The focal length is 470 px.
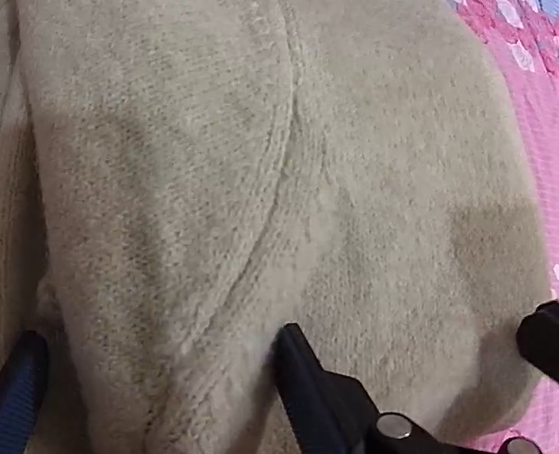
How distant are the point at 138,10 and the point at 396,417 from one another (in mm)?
120

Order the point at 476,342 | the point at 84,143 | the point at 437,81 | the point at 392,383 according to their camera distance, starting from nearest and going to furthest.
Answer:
the point at 84,143 < the point at 392,383 < the point at 476,342 < the point at 437,81

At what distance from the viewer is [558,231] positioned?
1.001ft

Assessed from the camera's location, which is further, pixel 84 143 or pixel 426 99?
pixel 426 99

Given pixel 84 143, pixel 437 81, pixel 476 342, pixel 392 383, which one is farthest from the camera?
pixel 437 81

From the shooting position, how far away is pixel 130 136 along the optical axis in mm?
105

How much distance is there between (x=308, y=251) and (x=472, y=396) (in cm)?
9.0

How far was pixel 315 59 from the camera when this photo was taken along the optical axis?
0.151m

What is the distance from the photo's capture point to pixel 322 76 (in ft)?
0.491

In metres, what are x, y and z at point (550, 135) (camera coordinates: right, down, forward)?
(0.229, -0.070, 0.336)

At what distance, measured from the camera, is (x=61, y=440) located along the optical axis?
0.098m

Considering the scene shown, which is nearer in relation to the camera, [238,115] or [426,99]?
[238,115]

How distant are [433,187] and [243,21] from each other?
0.086 meters

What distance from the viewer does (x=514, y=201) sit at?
18.4cm

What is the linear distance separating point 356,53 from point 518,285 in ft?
0.362

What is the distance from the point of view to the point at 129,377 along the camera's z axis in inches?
3.60

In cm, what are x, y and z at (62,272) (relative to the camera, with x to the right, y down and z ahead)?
(-4.8, 1.1, 9.6)

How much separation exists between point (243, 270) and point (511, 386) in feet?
0.423

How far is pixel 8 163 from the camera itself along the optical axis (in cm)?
10.5

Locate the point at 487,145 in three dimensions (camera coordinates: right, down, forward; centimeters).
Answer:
(9.0, -3.3, 18.3)

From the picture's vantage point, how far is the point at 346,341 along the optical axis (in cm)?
12.7

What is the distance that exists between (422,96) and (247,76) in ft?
0.261

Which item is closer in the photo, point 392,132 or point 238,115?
point 238,115
